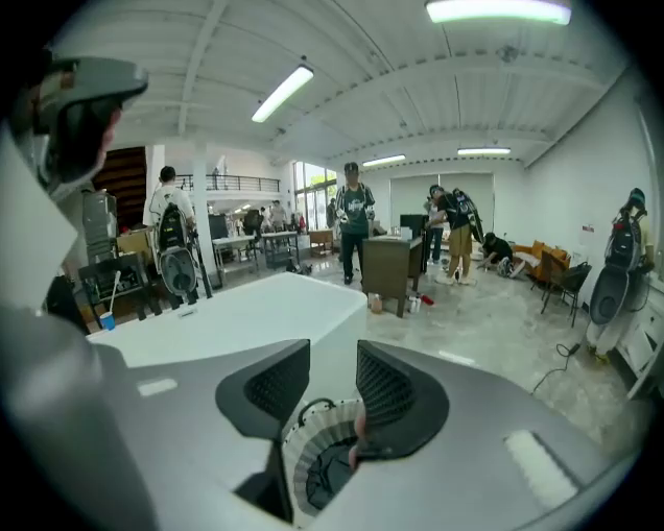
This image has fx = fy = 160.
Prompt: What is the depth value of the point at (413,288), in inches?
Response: 79in

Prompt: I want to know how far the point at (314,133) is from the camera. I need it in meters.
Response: 2.66m

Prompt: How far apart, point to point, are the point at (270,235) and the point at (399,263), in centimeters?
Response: 268cm

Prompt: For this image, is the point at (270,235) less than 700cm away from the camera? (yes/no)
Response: Yes

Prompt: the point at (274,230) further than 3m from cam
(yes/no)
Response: Yes

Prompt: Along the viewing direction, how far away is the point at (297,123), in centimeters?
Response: 222cm

